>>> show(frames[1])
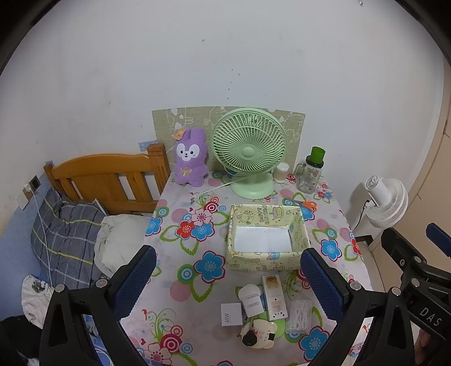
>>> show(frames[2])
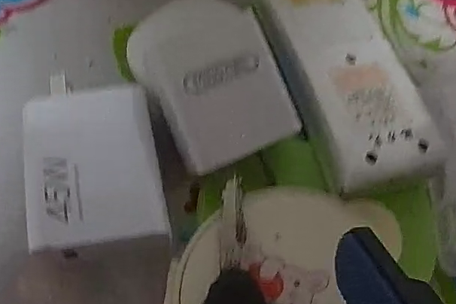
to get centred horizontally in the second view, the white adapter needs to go right.
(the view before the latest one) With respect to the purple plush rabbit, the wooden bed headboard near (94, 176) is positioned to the left in the frame.
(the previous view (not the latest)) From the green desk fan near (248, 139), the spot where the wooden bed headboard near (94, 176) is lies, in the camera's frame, 768 mm left, 37 mm down and 297 mm forward.
